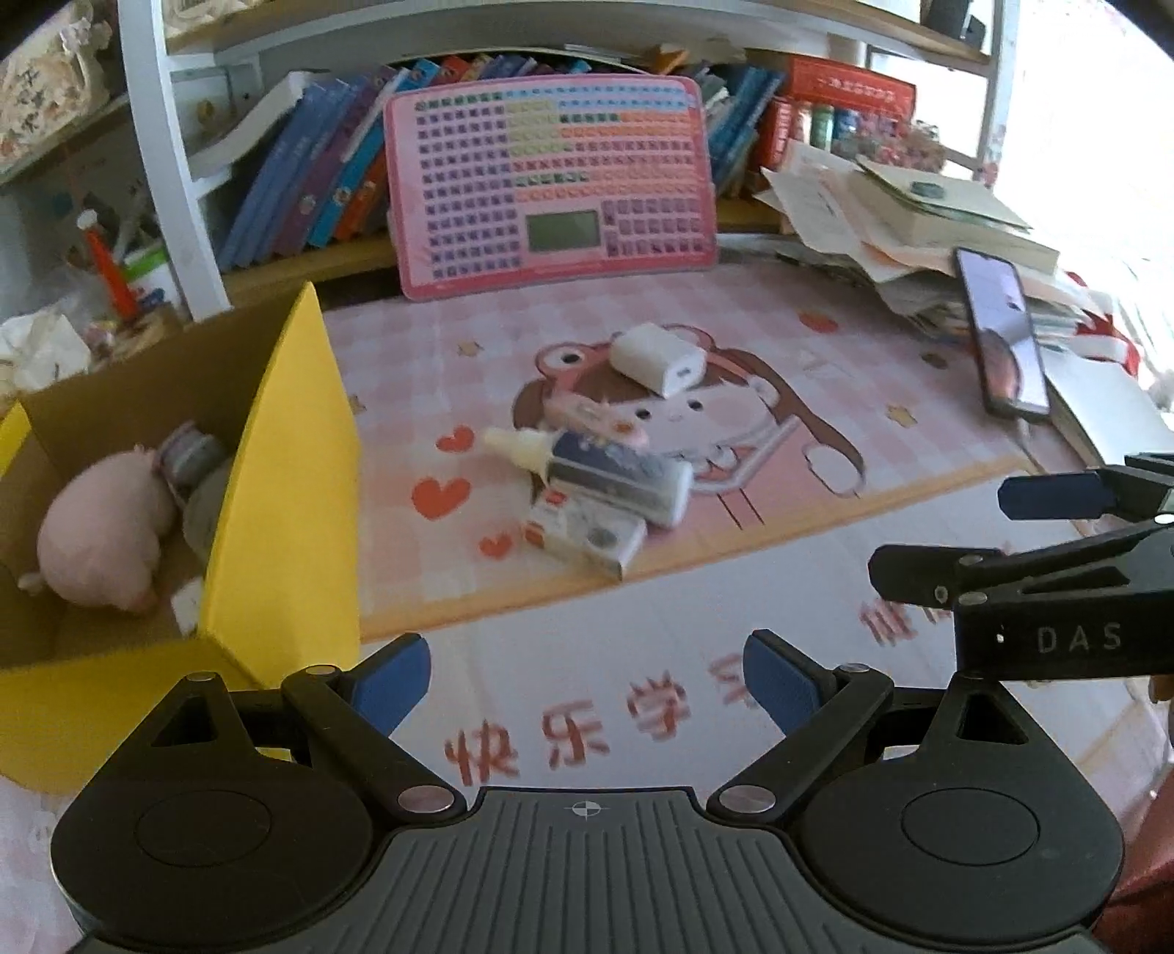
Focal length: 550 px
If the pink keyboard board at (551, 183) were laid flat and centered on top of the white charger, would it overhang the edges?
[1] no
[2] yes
[2]
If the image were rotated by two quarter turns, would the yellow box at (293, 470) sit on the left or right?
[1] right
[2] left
[1]
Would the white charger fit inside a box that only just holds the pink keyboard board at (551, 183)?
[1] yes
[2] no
[1]
